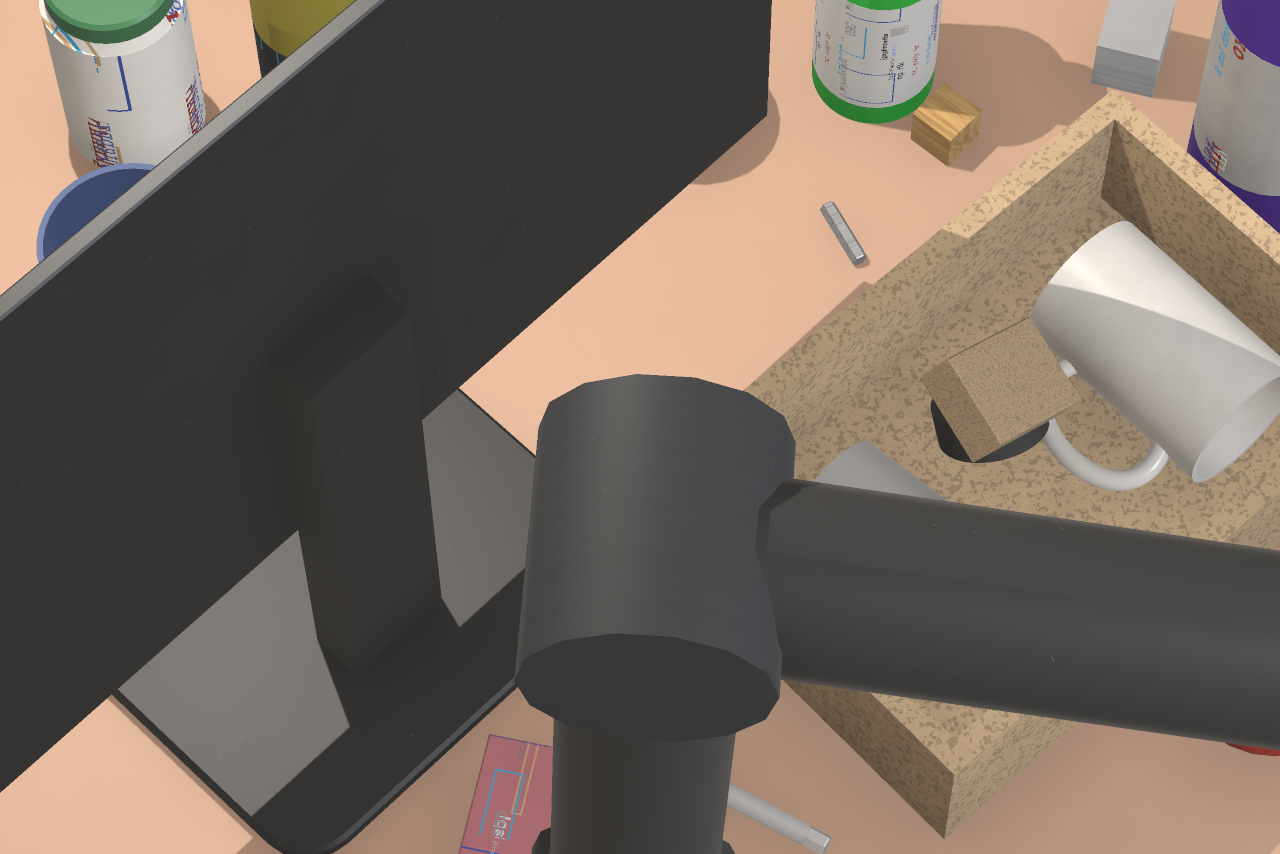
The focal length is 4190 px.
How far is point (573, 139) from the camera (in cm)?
176.8
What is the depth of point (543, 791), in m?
1.851
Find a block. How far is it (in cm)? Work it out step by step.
Position in the image: (1133, 45)
Opposite edges: (1100, 33), (1164, 49)
Apparent span = sqrt((1164 - 1100)**2 + (49 - 33)**2) = 66 px
Real span ~ 3.2 cm
Depth = focal length * real span / apparent span = 4190 * 3.2 / 66 = 203.2 cm
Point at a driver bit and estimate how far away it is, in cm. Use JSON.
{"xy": [843, 233], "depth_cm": 202.0}
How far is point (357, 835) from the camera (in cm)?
188.6
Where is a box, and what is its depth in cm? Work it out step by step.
Position in the image: (1000, 388)
Opposite edges: (973, 345), (1027, 432)
Apparent span = sqrt((1027 - 973)**2 + (432 - 345)**2) = 102 px
Real span ~ 4.6 cm
Depth = focal length * real span / apparent span = 4190 * 4.6 / 102 = 189.0 cm
